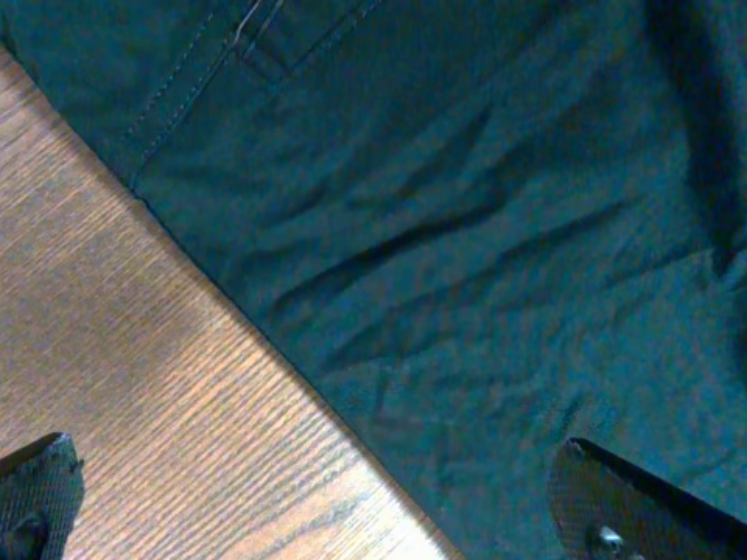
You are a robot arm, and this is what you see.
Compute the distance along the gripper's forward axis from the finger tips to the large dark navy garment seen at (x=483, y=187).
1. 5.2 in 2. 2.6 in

1

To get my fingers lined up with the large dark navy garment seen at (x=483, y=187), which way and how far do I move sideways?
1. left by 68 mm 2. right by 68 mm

2

